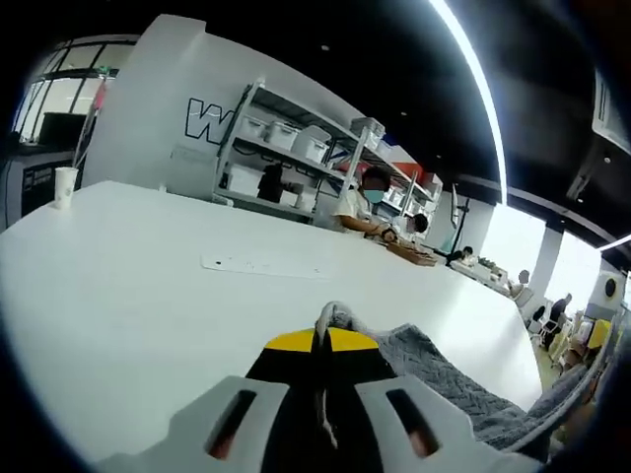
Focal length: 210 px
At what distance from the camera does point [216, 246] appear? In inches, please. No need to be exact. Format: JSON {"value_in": 16}
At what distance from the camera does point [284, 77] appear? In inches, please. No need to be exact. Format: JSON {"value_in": 85}
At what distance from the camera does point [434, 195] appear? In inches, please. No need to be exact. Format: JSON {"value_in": 167}
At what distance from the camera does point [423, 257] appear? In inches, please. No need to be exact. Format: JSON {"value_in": 47}
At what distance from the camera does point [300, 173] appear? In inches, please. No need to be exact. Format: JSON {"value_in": 112}
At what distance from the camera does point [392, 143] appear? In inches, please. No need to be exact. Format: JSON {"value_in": 147}
